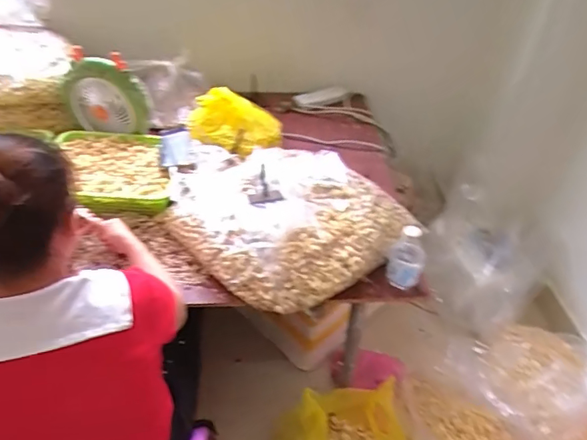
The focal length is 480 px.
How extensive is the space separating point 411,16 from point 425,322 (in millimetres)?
921

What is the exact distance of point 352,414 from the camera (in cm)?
118.6

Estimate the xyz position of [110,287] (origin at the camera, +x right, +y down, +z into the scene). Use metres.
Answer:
(-0.257, 0.094, 0.671)

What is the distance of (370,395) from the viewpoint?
1173 millimetres

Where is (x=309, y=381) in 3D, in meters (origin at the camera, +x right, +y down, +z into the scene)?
(0.046, 0.471, 1.403)

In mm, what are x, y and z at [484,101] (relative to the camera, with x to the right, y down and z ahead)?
(595, -368, 1495)

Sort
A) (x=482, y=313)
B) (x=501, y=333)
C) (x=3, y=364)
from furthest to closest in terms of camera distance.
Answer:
(x=482, y=313) → (x=501, y=333) → (x=3, y=364)

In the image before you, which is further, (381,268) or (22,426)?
(381,268)

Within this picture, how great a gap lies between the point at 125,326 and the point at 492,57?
1.278 meters

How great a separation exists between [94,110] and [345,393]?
0.966 meters

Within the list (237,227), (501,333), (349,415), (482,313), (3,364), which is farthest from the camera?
(482,313)

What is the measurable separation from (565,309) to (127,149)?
132.6 cm

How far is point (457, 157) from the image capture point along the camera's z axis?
159.8 centimetres

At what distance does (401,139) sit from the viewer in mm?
1618

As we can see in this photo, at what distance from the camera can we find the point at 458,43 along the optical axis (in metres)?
1.447

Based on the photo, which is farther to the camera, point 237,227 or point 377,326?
point 377,326

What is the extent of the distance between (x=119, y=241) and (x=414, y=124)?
102.8 cm

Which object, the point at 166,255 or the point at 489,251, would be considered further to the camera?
the point at 489,251

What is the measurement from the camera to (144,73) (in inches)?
54.56

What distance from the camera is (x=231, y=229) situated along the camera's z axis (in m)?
1.020

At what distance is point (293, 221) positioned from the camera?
1022mm

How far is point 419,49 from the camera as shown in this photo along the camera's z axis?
143.1 cm

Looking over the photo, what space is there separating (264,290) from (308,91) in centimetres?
75.8
